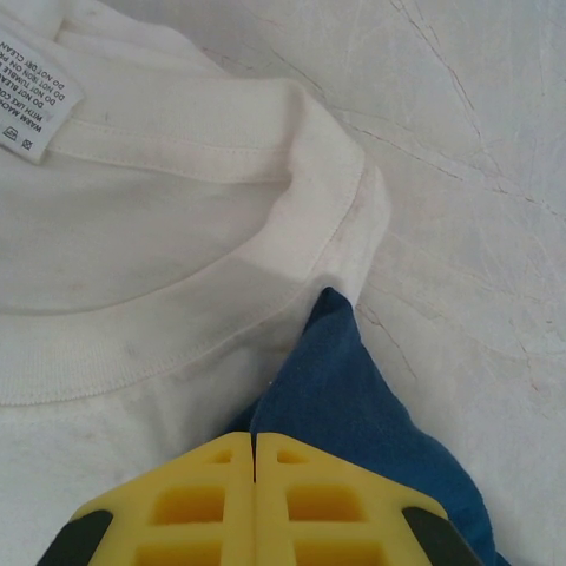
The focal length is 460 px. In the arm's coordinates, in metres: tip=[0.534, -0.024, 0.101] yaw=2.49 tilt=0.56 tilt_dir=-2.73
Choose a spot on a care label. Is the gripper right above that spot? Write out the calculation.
Care label: at (8, 98)
Spot straight below the gripper: (213, 412)
Offset right in the picture ≈ -0.053 m
Offset up in the picture ≈ 0.083 m
Picture right, in the arm's axes = (cos(yaw), sin(yaw)) = (cos(2.49), sin(2.49)) = (-0.795, 0.606)
Picture up, in the arm's axes = (-sin(yaw), cos(yaw)) = (-0.606, -0.795)
Move = offset right × picture right + offset up × picture up = -0.053 × (-0.795, 0.606) + 0.083 × (-0.606, -0.795) = (-0.008, -0.098) m
New position = tip + move = (0.534, -0.024) + (-0.008, -0.098) = (0.526, -0.122) m
Distance to move = √((-0.008)² + (-0.098)²) = 0.098 m
Lined up (within 0.02 m)? 0.098 ≥ 0.02, so no
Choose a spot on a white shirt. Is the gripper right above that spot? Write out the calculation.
White shirt: at (58, 236)
Spot straight below the gripper: (213, 412)
Offset right in the picture ≈ -0.041 m
Offset up in the picture ≈ 0.048 m
Picture right, in the arm's axes = (cos(yaw), sin(yaw)) = (cos(2.49), sin(2.49)) = (-0.795, 0.606)
Picture up, in the arm's axes = (-sin(yaw), cos(yaw)) = (-0.606, -0.795)
Move = offset right × picture right + offset up × picture up = -0.041 × (-0.795, 0.606) + 0.048 × (-0.606, -0.795) = (0.004, -0.063) m
New position = tip + move = (0.534, -0.024) + (0.004, -0.063) = (0.538, -0.087) m
Distance to move = √(0.004² + (-0.063)²) = 0.063 m
Lined up (within 0.02 m)? 0.063 ≥ 0.02, so no
